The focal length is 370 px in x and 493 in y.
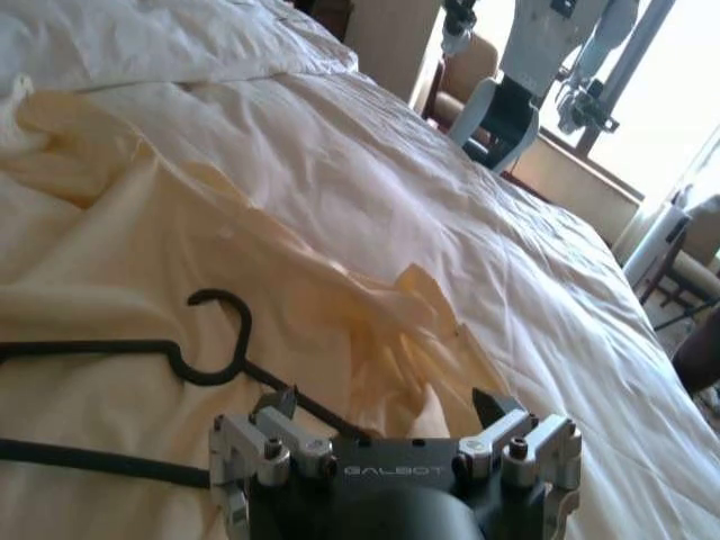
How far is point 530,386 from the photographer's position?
0.458 meters

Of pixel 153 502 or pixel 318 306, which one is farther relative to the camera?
pixel 318 306

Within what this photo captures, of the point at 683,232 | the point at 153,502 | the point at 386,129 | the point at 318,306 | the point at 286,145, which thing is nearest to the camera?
the point at 153,502

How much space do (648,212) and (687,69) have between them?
3.279 feet

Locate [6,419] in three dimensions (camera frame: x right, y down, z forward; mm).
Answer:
(-223, 66, 227)

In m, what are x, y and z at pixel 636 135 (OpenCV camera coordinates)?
(2.697, -1.051, 3.592)

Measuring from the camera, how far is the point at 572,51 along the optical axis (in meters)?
1.284

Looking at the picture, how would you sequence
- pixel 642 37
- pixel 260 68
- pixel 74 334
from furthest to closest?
pixel 642 37 > pixel 260 68 > pixel 74 334

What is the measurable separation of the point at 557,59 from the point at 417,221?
1.018m

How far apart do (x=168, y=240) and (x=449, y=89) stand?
3196 millimetres

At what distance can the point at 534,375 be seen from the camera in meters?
0.482

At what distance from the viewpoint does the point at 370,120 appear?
0.967 m

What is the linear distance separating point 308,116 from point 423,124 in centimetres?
58.4

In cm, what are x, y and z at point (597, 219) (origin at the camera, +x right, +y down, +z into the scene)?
(232.6, -42.6, 361.0)

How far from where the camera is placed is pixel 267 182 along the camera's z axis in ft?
1.740

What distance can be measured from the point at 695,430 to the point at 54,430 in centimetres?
80.1

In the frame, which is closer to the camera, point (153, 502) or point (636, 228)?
point (153, 502)

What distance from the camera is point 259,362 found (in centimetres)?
33.4

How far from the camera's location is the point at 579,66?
138.5 cm

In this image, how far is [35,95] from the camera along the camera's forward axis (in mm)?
421

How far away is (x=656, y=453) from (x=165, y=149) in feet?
2.318

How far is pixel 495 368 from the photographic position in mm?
450

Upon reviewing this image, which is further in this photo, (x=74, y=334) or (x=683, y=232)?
(x=683, y=232)
